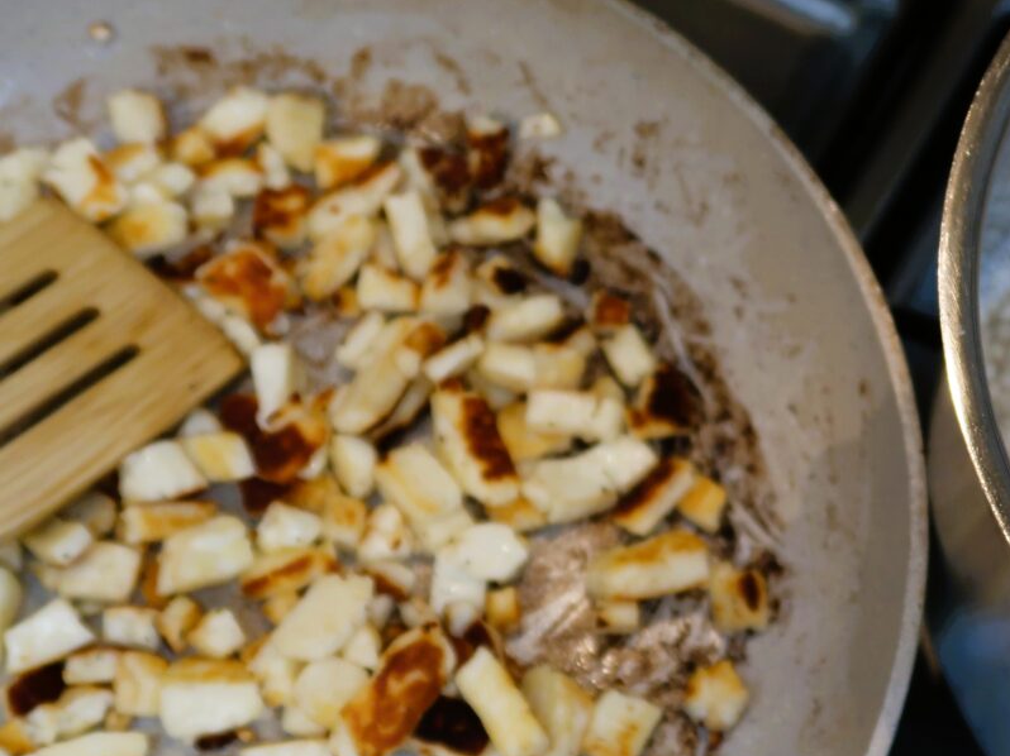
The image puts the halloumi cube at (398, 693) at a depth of 0.355 m.
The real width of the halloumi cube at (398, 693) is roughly 0.012 m.
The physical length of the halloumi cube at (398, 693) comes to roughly 0.029 m.
